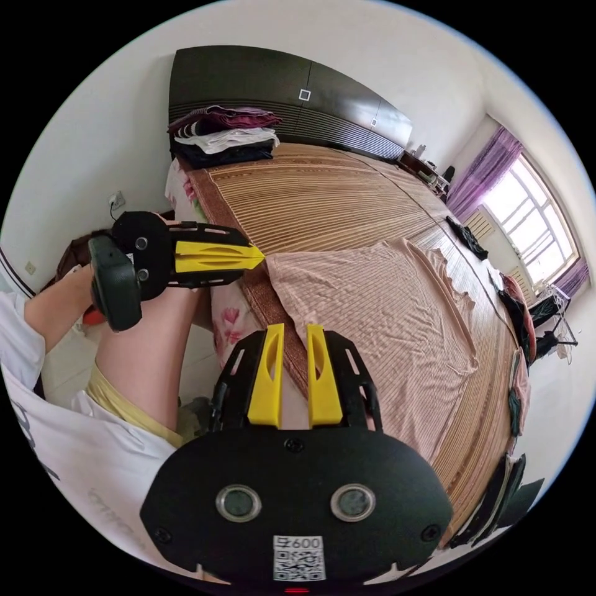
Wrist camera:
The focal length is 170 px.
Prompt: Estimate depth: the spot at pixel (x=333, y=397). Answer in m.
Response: 0.065 m

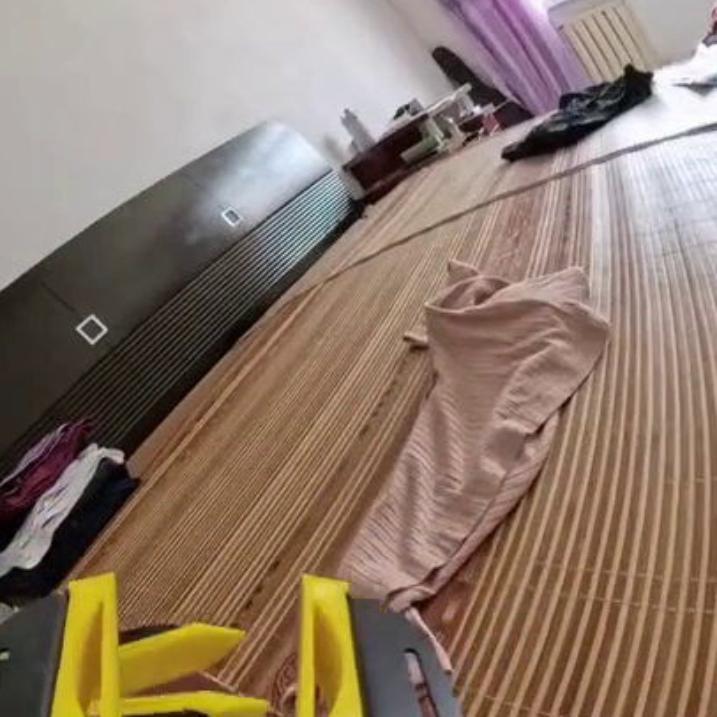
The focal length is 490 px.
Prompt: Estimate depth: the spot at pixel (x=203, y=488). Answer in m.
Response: 0.695 m

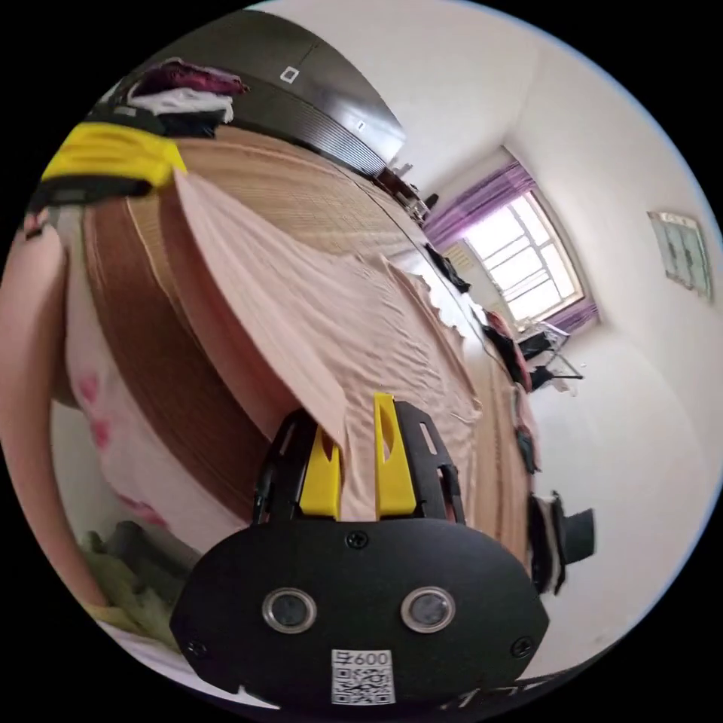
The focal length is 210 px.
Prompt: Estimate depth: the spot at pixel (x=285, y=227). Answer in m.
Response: 0.292 m

